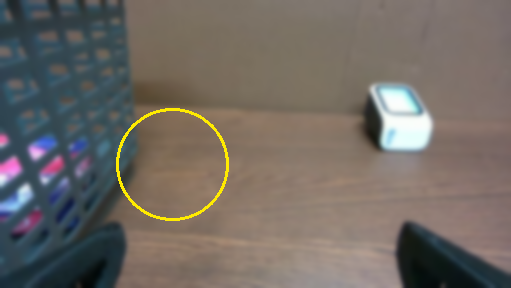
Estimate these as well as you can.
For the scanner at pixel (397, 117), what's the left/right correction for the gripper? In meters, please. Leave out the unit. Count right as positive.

0.248

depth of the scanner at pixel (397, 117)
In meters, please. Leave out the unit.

0.455

